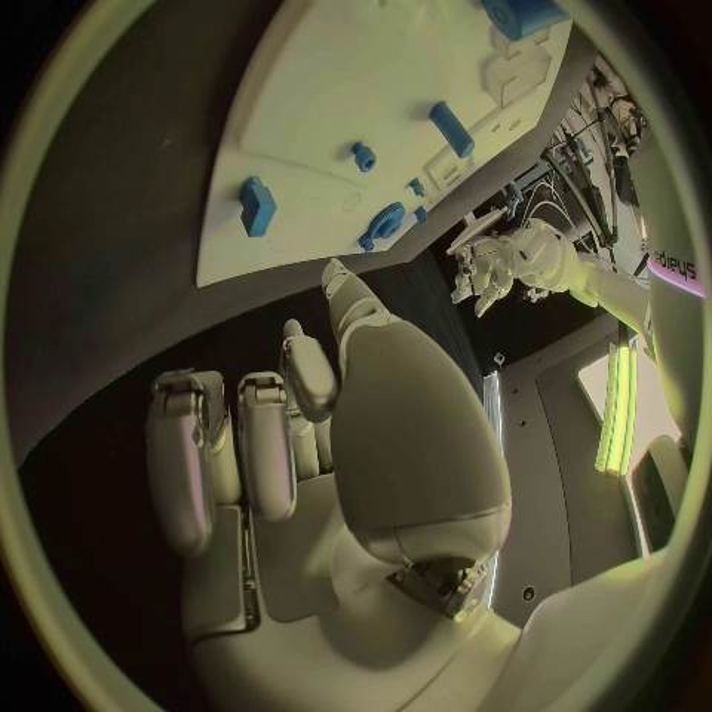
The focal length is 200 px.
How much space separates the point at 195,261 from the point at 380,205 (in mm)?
214

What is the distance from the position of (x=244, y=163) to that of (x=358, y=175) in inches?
3.55

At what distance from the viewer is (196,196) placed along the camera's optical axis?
8.2 cm

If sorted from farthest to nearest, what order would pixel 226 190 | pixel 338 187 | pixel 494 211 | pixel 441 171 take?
pixel 494 211 → pixel 441 171 → pixel 338 187 → pixel 226 190

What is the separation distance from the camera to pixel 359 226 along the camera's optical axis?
248mm

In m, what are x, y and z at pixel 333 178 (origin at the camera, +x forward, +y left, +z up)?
(0.139, 0.014, 0.116)

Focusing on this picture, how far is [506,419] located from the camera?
185.5 centimetres

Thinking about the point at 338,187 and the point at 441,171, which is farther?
the point at 441,171

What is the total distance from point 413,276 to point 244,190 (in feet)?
5.596

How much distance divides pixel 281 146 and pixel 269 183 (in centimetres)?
3.4

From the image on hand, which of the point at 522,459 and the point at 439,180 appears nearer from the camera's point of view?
the point at 439,180

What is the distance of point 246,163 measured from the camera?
0.083 meters

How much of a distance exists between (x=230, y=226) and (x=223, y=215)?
12mm

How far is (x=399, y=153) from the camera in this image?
140 mm

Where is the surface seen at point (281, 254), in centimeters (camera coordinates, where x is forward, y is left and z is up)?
(19.3, 7.3, 8.6)

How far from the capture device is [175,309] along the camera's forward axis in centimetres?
14.2

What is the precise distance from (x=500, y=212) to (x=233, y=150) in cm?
181.1

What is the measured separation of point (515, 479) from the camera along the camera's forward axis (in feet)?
4.066

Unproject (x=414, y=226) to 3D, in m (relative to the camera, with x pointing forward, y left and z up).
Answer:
(0.399, -0.144, 0.233)

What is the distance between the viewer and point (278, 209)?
0.134m

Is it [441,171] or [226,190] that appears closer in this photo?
[226,190]

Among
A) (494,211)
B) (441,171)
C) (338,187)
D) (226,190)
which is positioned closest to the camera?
(226,190)

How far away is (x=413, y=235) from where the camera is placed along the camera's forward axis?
46.2 centimetres
